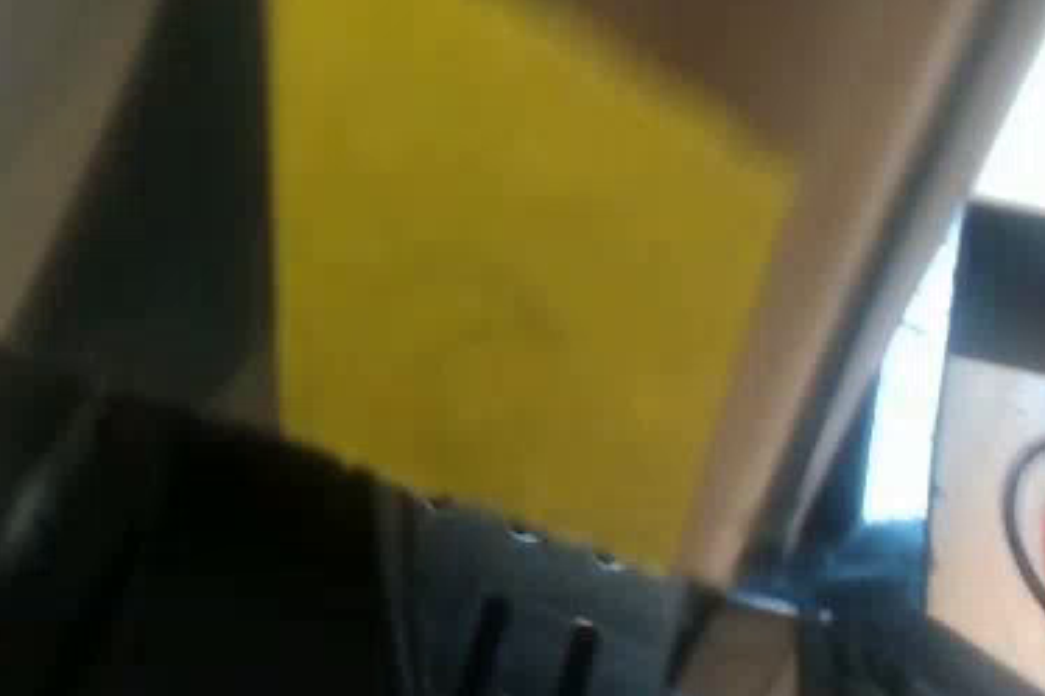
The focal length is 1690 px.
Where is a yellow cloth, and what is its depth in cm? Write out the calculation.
Location: (523, 236)
Edge pixels: (271, 148), (752, 304)
Span in pixels = sqrt((752 - 271)^2 + (304 - 148)^2) = 506 px
Actual span ≈ 2.5 cm
Distance from the camera = focal length * actual span / span in pixels = 1690 * 2.5 / 506 = 8.3 cm
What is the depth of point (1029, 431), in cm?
38.1
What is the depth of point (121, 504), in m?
0.30
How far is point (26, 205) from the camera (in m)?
0.10
